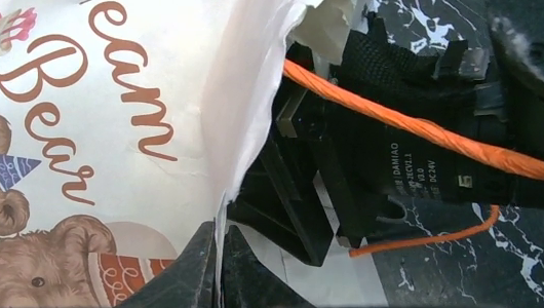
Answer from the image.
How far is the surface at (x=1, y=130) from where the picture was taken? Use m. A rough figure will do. It's roughly 0.15 m from the lens.
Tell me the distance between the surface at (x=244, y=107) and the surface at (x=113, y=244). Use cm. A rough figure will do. Somewhere around 7 cm.
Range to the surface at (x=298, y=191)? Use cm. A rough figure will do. Close to 18 cm.
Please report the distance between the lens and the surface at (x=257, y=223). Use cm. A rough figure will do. Around 23 cm.
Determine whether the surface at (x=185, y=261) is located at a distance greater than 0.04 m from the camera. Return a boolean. True
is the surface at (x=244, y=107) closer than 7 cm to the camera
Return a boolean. False
